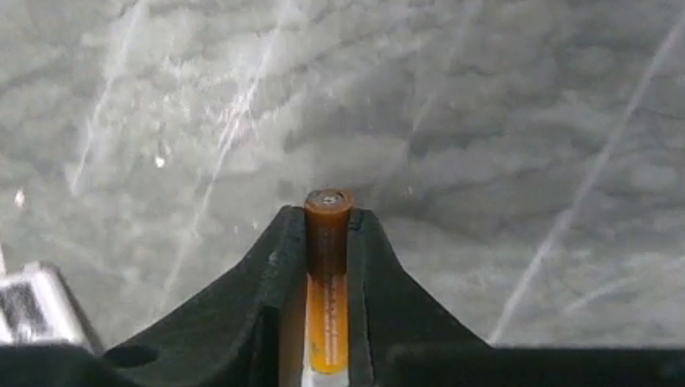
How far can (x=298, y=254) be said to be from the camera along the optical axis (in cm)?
11.3

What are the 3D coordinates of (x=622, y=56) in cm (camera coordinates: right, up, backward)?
(5.7, 2.8, -14.2)

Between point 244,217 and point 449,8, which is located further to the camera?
point 244,217

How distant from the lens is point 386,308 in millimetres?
91

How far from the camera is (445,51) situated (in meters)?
0.144

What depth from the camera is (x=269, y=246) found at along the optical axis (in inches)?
4.69

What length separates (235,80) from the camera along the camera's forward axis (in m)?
0.150

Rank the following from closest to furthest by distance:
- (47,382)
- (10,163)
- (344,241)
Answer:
(47,382), (344,241), (10,163)

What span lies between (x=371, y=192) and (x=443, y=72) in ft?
0.106

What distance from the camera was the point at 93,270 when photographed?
0.176 metres

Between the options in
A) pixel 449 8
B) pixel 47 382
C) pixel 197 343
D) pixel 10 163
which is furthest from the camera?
pixel 10 163

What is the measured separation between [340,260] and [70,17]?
8.2 cm

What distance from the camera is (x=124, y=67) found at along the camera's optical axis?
0.494 feet

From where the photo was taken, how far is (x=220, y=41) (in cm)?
14.6

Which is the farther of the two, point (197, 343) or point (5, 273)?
point (5, 273)

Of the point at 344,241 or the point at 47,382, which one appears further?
the point at 344,241

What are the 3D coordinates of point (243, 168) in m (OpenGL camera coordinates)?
(-0.022, 0.006, -0.160)

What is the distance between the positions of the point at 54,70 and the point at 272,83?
0.048 metres

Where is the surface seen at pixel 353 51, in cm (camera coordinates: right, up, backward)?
(0.2, 3.0, -14.5)

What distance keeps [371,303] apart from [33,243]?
11.3 cm

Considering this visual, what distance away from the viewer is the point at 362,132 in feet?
0.505

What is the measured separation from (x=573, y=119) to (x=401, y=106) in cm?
3.7

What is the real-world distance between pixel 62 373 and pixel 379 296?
62mm
